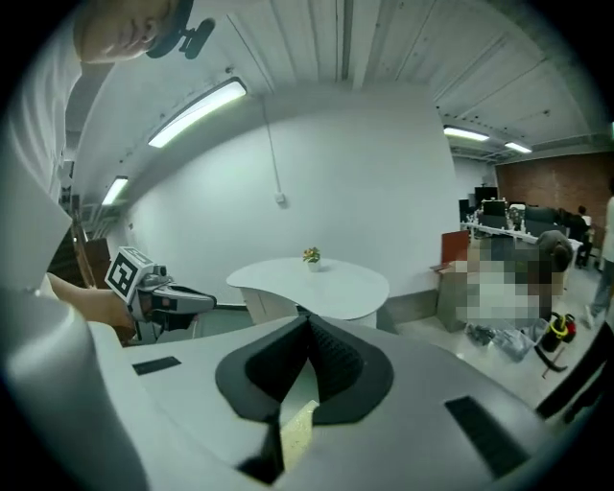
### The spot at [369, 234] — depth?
about 4.4 feet

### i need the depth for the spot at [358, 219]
about 4.4 feet

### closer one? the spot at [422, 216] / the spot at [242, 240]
the spot at [422, 216]

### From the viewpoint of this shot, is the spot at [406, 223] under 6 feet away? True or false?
true

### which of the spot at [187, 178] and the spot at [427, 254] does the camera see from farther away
the spot at [187, 178]

